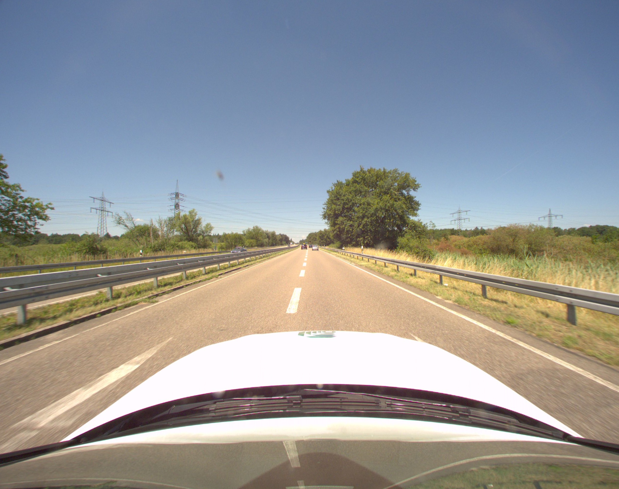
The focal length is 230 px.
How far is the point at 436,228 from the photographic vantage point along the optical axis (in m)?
50.3

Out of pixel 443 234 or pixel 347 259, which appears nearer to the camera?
pixel 347 259

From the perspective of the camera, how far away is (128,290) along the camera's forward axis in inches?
316

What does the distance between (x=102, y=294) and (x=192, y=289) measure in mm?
2417

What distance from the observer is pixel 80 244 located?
27312 mm

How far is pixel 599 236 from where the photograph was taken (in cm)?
3721

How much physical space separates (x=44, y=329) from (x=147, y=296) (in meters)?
2.61

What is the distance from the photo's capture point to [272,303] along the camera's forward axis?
5994 millimetres

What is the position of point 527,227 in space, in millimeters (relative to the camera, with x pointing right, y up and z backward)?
(31057, 2223, -33604)

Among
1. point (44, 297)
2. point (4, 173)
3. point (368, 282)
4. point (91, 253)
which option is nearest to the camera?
point (44, 297)

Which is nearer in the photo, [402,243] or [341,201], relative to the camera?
[402,243]

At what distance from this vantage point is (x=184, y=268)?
10273 millimetres

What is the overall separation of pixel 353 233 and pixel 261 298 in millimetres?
35520

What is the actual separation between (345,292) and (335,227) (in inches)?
1445

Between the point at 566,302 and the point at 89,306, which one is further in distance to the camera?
the point at 89,306

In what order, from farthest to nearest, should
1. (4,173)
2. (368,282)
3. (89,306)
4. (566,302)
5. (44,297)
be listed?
(4,173), (368,282), (89,306), (44,297), (566,302)

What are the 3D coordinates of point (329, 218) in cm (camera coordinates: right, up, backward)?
(315, 500, -4702)

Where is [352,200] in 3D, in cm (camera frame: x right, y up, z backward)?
(660, 714, -3915)

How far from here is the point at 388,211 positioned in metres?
34.6

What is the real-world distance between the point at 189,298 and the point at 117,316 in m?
1.80

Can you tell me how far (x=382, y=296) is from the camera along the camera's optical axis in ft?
21.7

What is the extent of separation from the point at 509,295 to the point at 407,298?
3.18m

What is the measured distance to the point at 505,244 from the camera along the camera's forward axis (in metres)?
33.6
